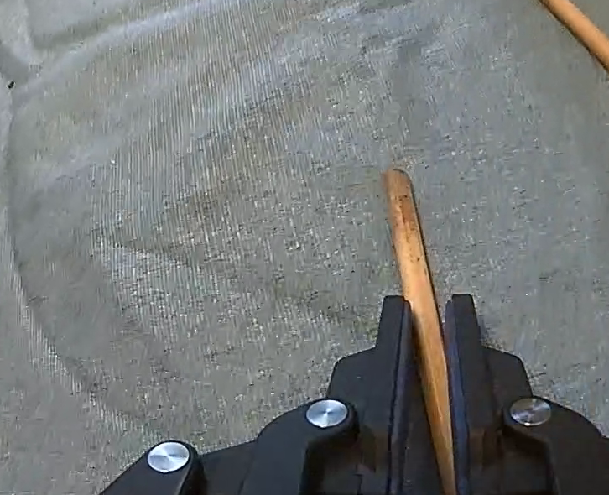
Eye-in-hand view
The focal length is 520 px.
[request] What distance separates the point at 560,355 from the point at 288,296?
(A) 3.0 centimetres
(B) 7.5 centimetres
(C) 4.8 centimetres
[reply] B
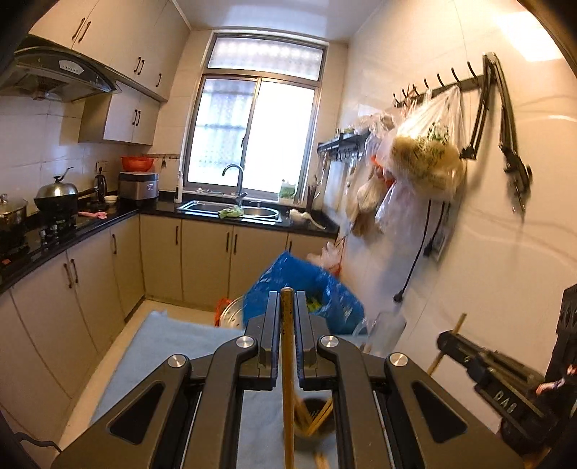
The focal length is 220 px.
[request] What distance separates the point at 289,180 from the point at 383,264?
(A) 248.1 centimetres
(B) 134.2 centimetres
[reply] B
